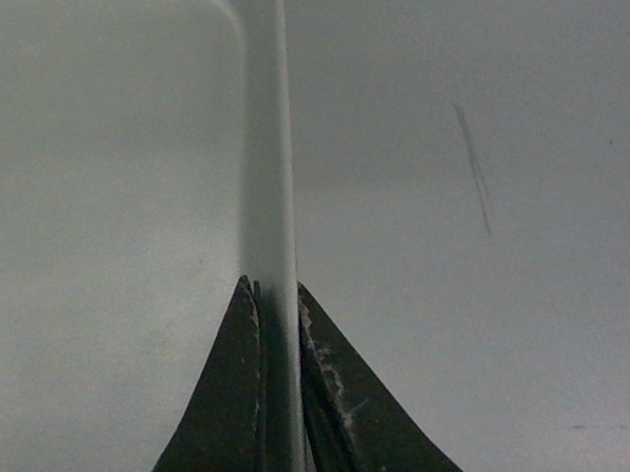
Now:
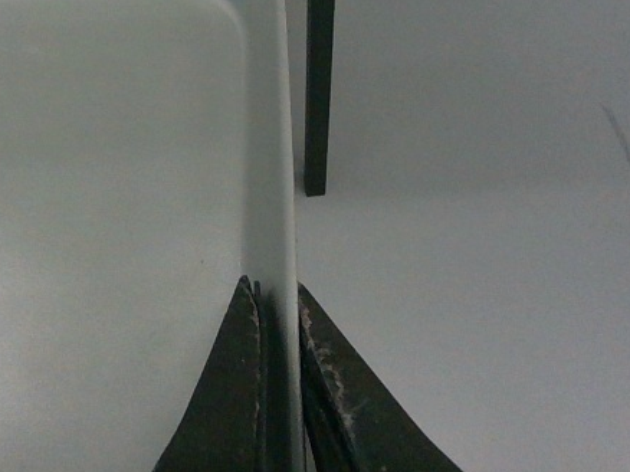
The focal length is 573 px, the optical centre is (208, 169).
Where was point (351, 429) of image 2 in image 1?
on the gripper
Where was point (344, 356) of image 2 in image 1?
on the gripper
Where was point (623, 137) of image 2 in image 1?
[470, 135]
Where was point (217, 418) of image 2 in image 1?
on the gripper
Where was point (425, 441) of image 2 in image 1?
on the gripper
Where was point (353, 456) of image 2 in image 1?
on the gripper
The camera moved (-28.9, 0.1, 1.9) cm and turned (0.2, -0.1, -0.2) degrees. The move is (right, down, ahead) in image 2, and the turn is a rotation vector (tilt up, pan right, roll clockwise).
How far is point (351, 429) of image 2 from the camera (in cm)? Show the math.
Match in image 1: it moves with the camera, so can't triangulate
Estimated depth ≈ 6.6 cm
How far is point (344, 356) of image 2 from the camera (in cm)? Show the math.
Match in image 1: it moves with the camera, so can't triangulate
Estimated depth ≈ 7.7 cm
